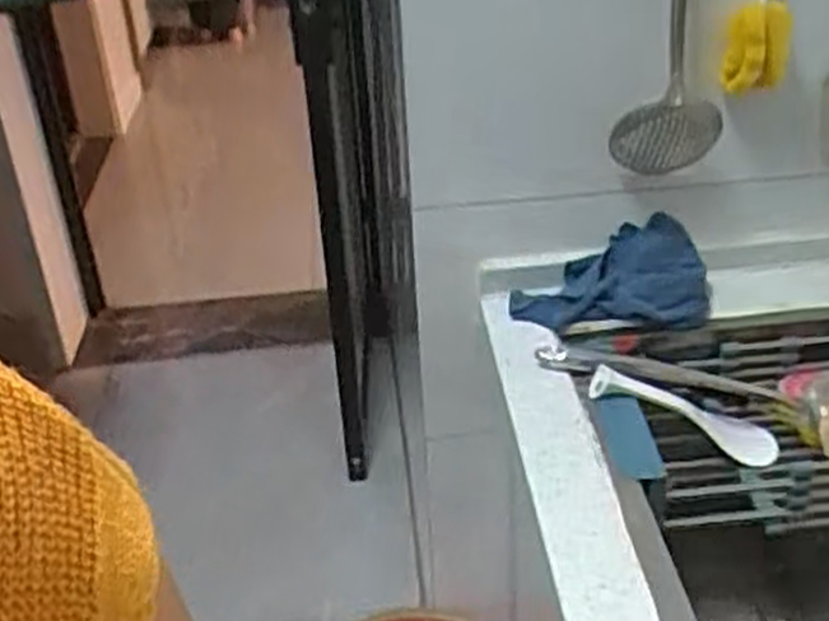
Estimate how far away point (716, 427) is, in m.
0.95
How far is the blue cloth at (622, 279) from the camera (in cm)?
103.4
